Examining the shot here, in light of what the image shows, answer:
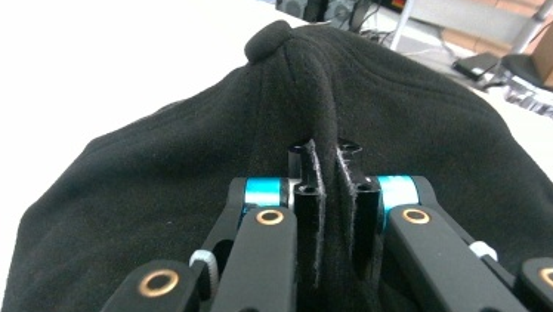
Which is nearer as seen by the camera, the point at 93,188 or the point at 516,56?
the point at 93,188

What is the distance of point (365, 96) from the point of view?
0.465 feet

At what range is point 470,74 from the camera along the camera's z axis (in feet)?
6.227

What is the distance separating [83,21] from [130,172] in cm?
30.2

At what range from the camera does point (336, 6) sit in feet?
5.395

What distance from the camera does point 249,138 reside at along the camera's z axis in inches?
5.03

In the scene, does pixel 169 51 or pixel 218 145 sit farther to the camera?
pixel 169 51

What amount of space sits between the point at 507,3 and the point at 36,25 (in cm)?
213.6

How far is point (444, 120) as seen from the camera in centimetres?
13.8

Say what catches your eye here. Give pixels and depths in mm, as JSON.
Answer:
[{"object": "cap", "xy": [197, 169], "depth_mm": 133}]

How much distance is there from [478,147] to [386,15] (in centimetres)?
280.3

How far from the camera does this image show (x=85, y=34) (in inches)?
13.02

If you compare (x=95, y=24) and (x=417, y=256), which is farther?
(x=95, y=24)

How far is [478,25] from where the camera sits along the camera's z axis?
5.339ft

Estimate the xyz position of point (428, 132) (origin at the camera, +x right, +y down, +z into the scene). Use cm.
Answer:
(6.6, -1.0, 13.7)

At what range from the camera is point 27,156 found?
208mm

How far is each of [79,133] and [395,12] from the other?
2908 mm

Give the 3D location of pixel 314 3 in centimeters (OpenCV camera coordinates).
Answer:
(18.7, -75.2, 156.9)
